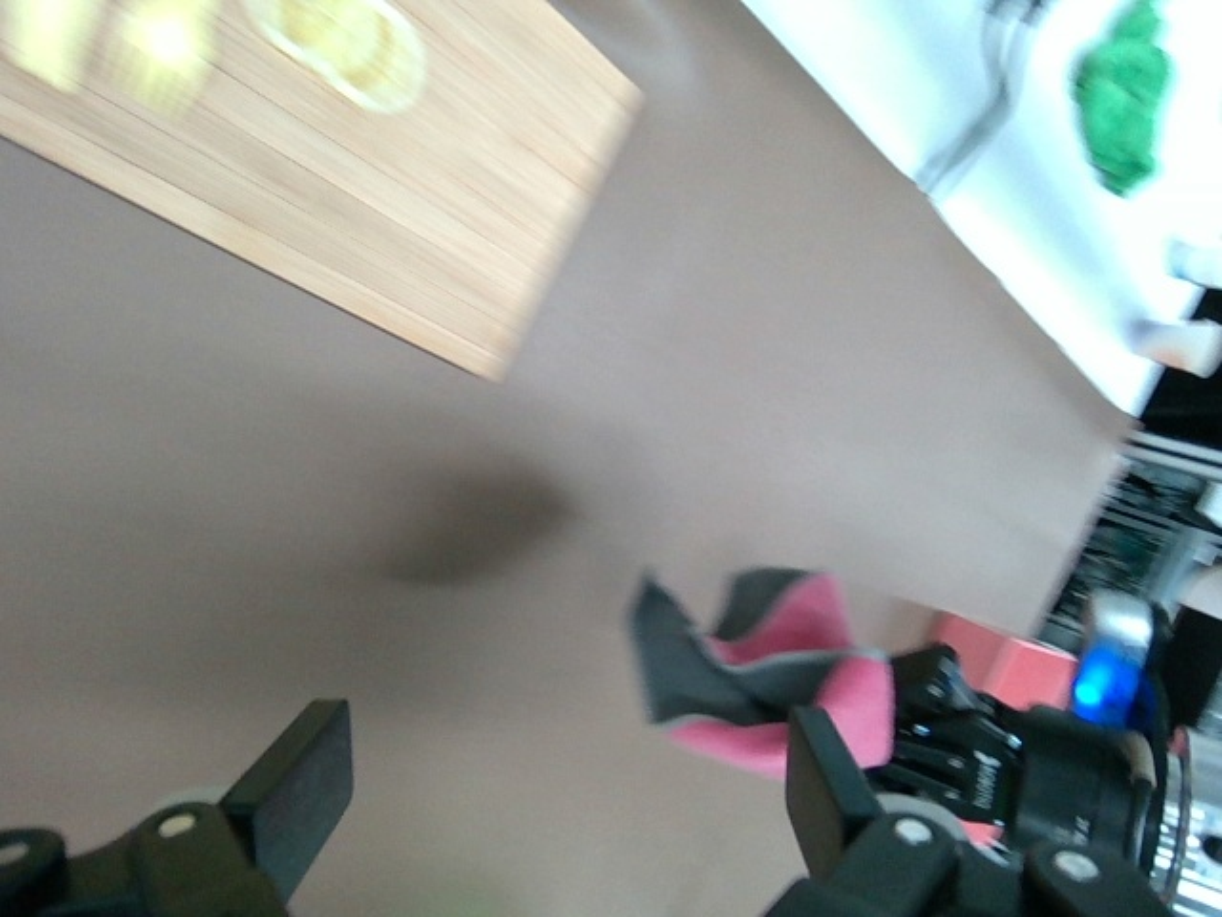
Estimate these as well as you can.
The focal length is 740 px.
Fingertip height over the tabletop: 38.8 cm
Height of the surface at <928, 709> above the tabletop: 34.1 cm
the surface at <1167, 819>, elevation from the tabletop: 42.9 cm
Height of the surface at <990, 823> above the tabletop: 38.0 cm
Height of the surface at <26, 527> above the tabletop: 0.0 cm
